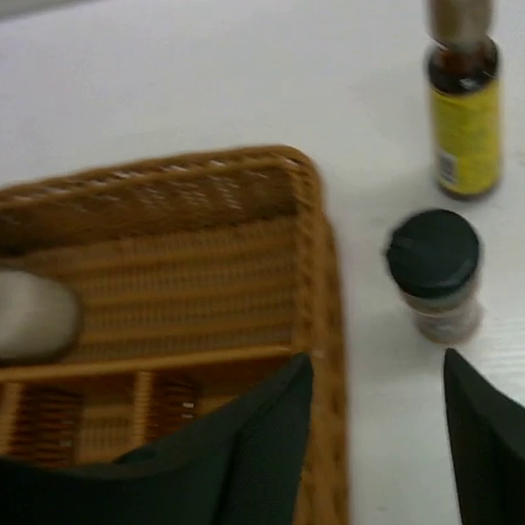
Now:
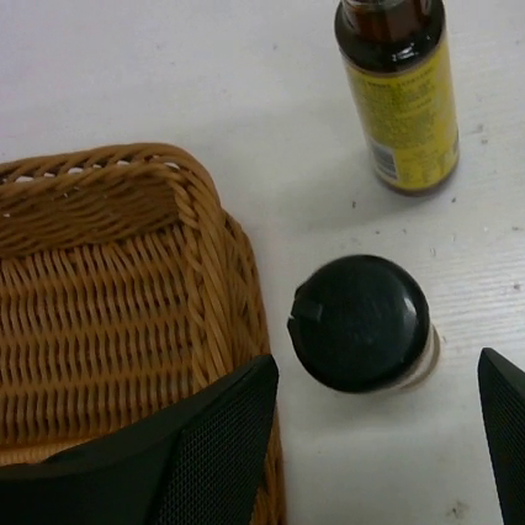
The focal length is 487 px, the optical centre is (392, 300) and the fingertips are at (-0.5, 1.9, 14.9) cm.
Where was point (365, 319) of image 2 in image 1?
[439, 249]
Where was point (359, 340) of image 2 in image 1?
[434, 263]
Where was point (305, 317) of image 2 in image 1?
[397, 246]
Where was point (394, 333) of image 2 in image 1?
[459, 259]
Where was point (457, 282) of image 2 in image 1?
[496, 267]
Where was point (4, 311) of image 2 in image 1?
[142, 274]
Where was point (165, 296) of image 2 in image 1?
[269, 266]
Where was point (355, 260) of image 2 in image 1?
[434, 213]
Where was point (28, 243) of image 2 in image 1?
[166, 222]
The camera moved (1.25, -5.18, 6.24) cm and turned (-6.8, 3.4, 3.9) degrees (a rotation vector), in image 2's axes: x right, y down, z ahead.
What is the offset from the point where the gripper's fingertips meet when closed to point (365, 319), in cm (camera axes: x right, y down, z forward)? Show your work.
Match in image 1: (439, 249)
Lens distortion: small
Corrected for the turn = (439, 249) rotated by (6.8, -3.4, -3.9) degrees = (405, 188)
Parallax in y = 188 - 319 = -131 px
Pixels from centre = 188 - 300 = -112 px
Depth = (focal length * move down - pixels from centre * move ahead) / parallax = (487 * (-5.18) - (-112) * 6.24) / (-131) = (-2522.66 - (-698.88)) / (-131) = -1823.78 / (-131) = 13.9 cm
Right of the camera = (x - centre x) * depth / focal length = (365 - 392) * 13.9 / 487 = -0.8 cm
Down from the camera = (y - centre y) * depth / focal length = (319 - 300) * 13.9 / 487 = 0.5 cm
Offset = (right, down, depth) - fingertips = (-0.8, 0.5, 13.9) - (-0.5, 1.9, 14.9) = (-0.3, -1.4, -1.0) cm
Is that point where the fingertips would close? maybe
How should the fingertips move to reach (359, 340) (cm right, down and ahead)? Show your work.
Match in image 1: (434, 263)
Lens distortion: small
Corrected for the turn = (434, 263) rotated by (6.8, -3.4, -3.9) degrees = (401, 202)
Parallax in y = 202 - 340 = -138 px
Pixels from centre = 202 - 300 = -98 px
Depth = (focal length * move down - pixels from centre * move ahead) / parallax = (487 * (-5.18) - (-98) * 6.24) / (-138) = (-2522.66 - (-611.52)) / (-138) = -1911.14 / (-138) = 13.8 cm
Right of the camera = (x - centre x) * depth / focal length = (359 - 392) * 13.8 / 487 = -0.9 cm
Down from the camera = (y - centre y) * depth / focal length = (340 - 300) * 13.8 / 487 = 1.1 cm
Offset = (right, down, depth) - fingertips = (-0.9, 1.1, 13.8) - (-0.5, 1.9, 14.9) = (-0.4, -0.8, -1.1) cm
Is that point where the fingertips would close? maybe
